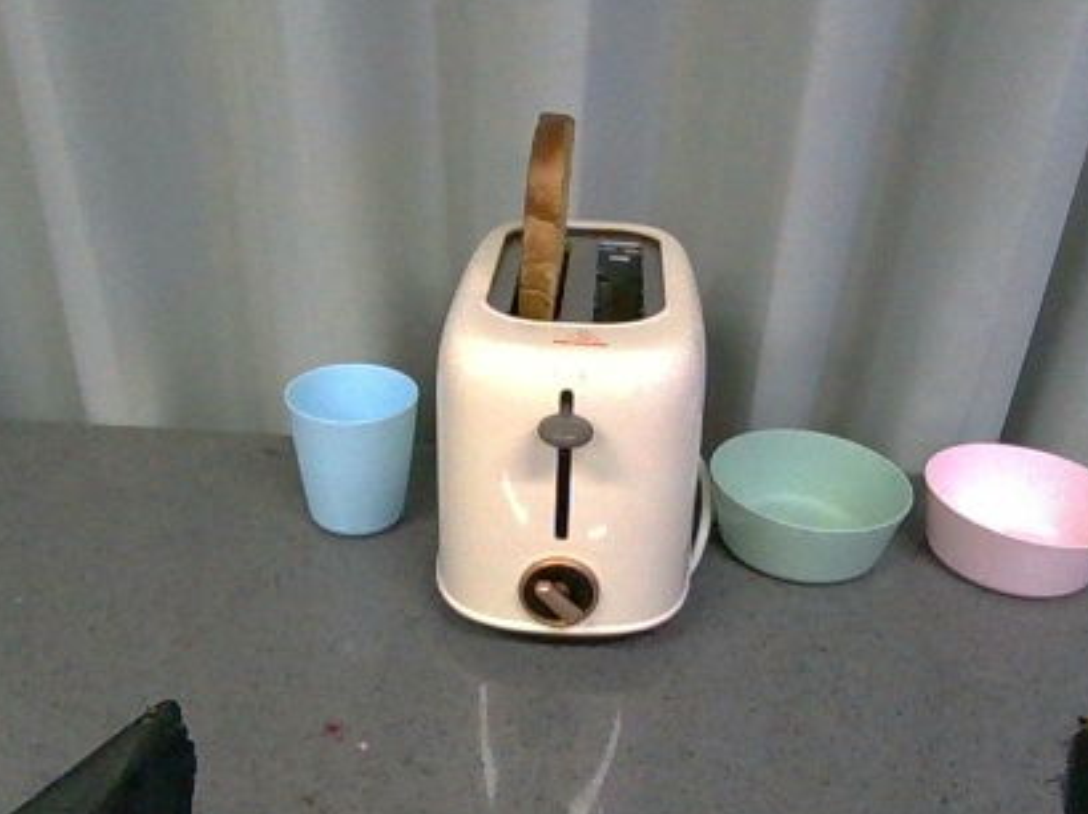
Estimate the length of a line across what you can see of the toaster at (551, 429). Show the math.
Physical size ≈ 12.4 cm
Opposite edges: (437, 429), (700, 429)
Size in the image = 700 - 437 = 263 px
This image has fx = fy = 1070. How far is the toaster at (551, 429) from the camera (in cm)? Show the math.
Distance from the camera = focal length × physical size / size in the image = 1070 × 12.4 / 263 = 50.4 cm
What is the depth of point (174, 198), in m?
0.69
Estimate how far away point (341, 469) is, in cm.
61.0
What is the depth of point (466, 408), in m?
0.49
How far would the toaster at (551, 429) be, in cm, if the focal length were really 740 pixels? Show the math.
Distance from the camera = focal length × physical size / size in the image = 740 × 12.4 / 263 = 34.9 cm
